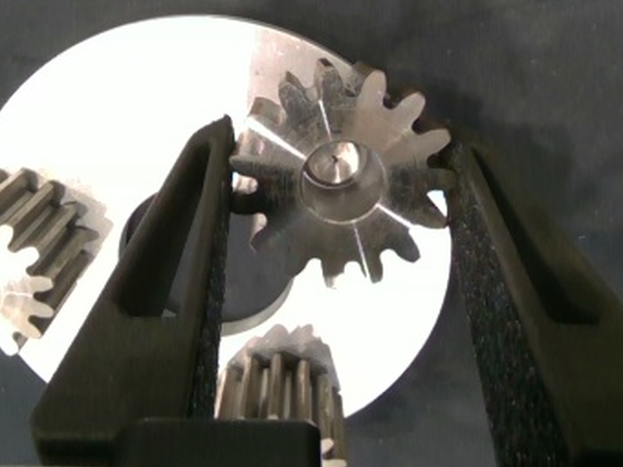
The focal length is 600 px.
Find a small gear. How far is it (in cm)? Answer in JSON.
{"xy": [332, 152], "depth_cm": 11.6}
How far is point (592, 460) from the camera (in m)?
0.064
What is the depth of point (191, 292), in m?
0.080
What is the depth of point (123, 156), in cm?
15.9
